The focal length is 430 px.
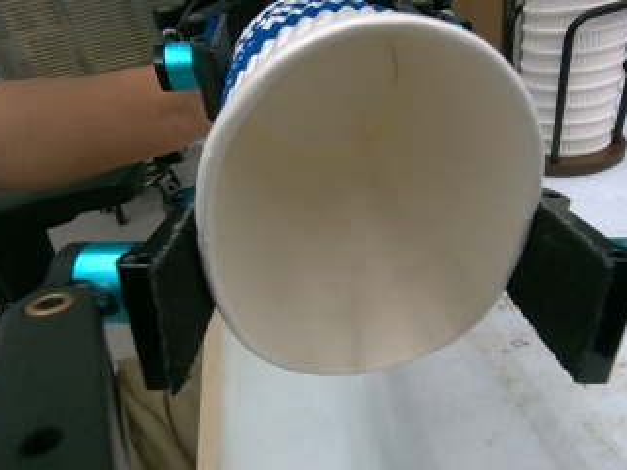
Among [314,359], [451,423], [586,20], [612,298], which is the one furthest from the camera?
[586,20]

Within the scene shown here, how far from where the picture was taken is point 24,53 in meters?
2.19

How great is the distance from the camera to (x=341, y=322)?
109mm

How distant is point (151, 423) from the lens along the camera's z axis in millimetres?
330

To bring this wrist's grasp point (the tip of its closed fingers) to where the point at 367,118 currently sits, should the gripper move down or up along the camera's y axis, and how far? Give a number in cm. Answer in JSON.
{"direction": "up", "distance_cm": 4.8}

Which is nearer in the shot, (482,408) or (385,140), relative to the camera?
(385,140)

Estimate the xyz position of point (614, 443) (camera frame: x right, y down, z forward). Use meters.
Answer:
(0.126, 0.087, 0.172)

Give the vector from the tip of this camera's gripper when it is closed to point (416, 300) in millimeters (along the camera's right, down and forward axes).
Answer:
(15, 11, -1)

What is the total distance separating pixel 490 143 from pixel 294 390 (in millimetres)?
178

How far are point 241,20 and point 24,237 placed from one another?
37.2 cm

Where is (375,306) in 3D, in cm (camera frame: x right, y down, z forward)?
(1.7, 1.9, 11.3)

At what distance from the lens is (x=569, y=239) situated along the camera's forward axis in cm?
7.8

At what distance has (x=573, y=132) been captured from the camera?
1.136 feet

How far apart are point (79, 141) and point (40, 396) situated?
0.34 m

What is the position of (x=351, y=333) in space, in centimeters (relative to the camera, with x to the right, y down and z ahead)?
(1.0, 2.5, 10.7)

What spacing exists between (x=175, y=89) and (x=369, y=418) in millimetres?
169

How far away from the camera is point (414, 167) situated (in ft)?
0.42

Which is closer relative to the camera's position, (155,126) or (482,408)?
(482,408)

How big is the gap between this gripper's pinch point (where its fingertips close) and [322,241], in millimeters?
19

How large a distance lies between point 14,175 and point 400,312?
0.36 metres

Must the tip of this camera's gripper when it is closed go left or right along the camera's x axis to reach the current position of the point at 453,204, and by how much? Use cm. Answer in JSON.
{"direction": "right", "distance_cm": 2.4}

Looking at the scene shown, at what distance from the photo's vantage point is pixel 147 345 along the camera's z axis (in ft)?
0.24

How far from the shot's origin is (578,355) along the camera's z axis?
77mm

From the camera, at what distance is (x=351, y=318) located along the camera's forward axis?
0.362 ft

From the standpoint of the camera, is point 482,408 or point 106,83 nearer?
point 482,408

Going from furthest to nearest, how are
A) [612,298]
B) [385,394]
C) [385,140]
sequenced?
1. [385,394]
2. [385,140]
3. [612,298]
